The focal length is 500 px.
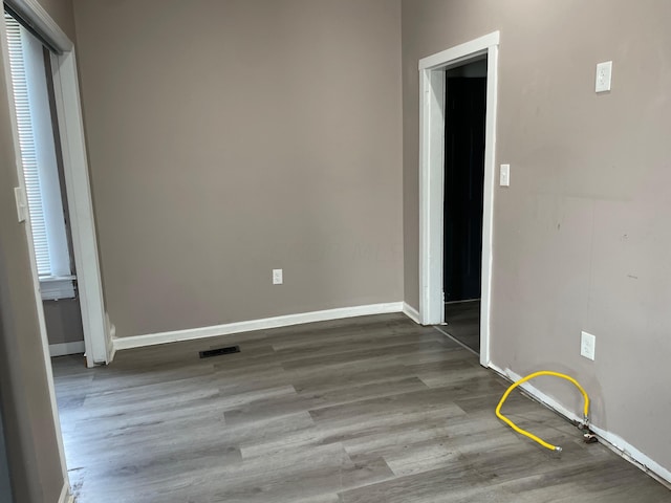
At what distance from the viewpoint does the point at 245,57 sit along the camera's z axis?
3.54m

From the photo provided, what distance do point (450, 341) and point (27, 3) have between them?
10.2 feet

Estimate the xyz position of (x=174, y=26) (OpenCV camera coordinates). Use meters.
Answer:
(-1.09, -1.53, 3.37)

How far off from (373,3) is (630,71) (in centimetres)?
230

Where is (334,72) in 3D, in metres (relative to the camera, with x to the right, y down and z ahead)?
(0.00, -1.35, 3.76)

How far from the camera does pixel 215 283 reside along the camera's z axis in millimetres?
3748

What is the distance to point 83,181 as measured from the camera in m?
3.14

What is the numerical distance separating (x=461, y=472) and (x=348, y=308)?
209 cm

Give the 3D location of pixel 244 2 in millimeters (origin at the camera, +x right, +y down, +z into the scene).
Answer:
(-635, -1743, 3480)

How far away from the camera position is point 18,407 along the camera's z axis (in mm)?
1579

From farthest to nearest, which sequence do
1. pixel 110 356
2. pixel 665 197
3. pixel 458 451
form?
pixel 110 356, pixel 458 451, pixel 665 197

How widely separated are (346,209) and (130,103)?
1725 millimetres

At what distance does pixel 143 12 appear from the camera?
3305mm

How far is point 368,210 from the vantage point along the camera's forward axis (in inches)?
158

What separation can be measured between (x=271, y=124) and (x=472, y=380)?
2258 mm

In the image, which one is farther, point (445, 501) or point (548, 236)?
point (548, 236)

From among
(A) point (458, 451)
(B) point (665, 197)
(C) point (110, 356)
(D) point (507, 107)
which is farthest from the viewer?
(C) point (110, 356)

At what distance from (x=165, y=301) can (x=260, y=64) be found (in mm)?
1861

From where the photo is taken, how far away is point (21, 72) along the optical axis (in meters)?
3.18

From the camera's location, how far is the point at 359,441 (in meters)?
2.37

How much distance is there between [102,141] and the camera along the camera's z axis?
3365 mm

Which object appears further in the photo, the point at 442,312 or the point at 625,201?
the point at 442,312

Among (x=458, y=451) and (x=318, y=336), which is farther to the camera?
(x=318, y=336)
